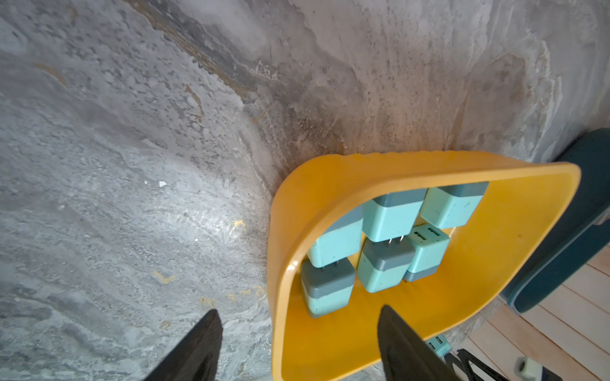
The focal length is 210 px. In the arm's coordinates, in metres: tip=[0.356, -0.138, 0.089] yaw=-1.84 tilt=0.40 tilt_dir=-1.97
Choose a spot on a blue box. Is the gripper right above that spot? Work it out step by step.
Blue box: pixel (337, 243)
Spot straight below the gripper: (261, 220)
Gap right in the image: about 0.045 m
Gap up in the image: about -0.010 m
Image right, in the arm's axes = (cos(yaw), sin(yaw)) = (cos(-1.84), sin(-1.84)) = (-0.266, -0.964)
Image up, in the arm's axes = (-sin(yaw), cos(yaw)) = (0.964, -0.266)
Move = gap right * image right + gap up * image up = 0.045 * (-0.266, -0.964) + (-0.010) * (0.964, -0.266) = (-0.022, -0.041) m
Goal = tip + move = (0.356, -0.138) + (-0.022, -0.041) = (0.334, -0.179) m
Length of the move = sqrt((-0.022)^2 + (-0.041)^2) = 0.047 m
Lined up (within 0.02 m)? 0.047 >= 0.02, so no
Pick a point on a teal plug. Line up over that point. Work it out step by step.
Teal plug: pixel (450, 205)
Spot straight below the gripper: (261, 220)
Gap right in the image: about 0.151 m
Gap up in the image: about -0.005 m (measured in the arm's xy plane; from this camera angle, the point appears above the landing spot)
Image right, in the arm's axes = (cos(yaw), sin(yaw)) = (cos(-1.84), sin(-1.84)) = (-0.266, -0.964)
Image up, in the arm's axes = (-sin(yaw), cos(yaw)) = (0.964, -0.266)
Move = gap right * image right + gap up * image up = 0.151 * (-0.266, -0.964) + (-0.005) * (0.964, -0.266) = (-0.045, -0.144) m
Goal = tip + move = (0.356, -0.138) + (-0.045, -0.144) = (0.311, -0.282) m
Length of the move = sqrt((-0.045)^2 + (-0.144)^2) = 0.151 m
Already lined up (within 0.02 m)? 0.151 >= 0.02, so no
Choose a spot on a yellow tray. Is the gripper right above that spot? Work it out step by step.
Yellow tray: pixel (322, 348)
Spot straight below the gripper: (261, 220)
Gap right in the image: about 0.028 m
Gap up in the image: about -0.091 m
Image right, in the arm's axes = (cos(yaw), sin(yaw)) = (cos(-1.84), sin(-1.84)) = (-0.266, -0.964)
Image up, in the arm's axes = (-sin(yaw), cos(yaw)) = (0.964, -0.266)
Move = gap right * image right + gap up * image up = 0.028 * (-0.266, -0.964) + (-0.091) * (0.964, -0.266) = (-0.095, -0.003) m
Goal = tip + move = (0.356, -0.138) + (-0.095, -0.003) = (0.261, -0.141) m
Length of the move = sqrt((-0.095)^2 + (-0.003)^2) = 0.095 m
Lined up (within 0.02 m)? 0.095 >= 0.02, so no
